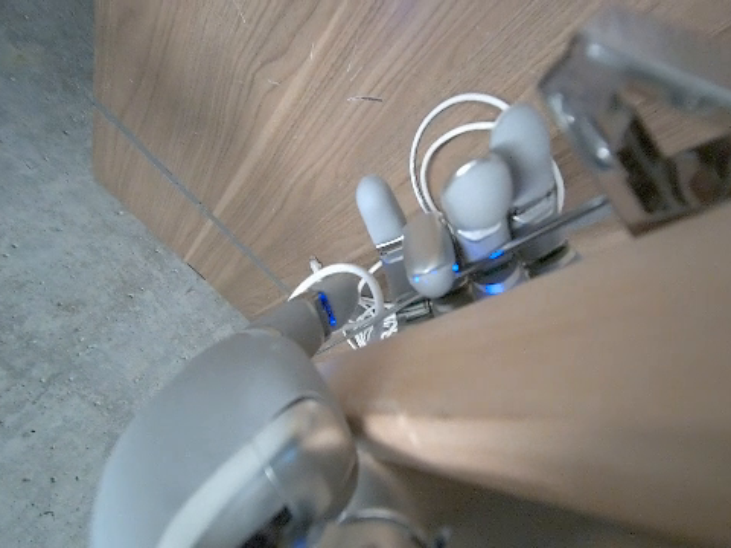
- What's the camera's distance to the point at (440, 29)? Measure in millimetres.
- 260 millimetres
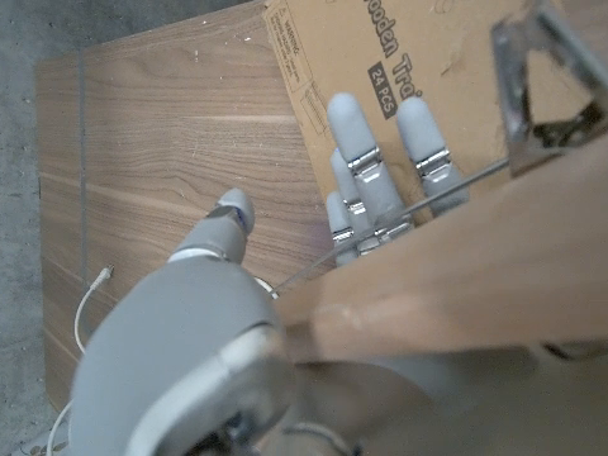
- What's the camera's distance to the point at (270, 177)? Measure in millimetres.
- 302 millimetres
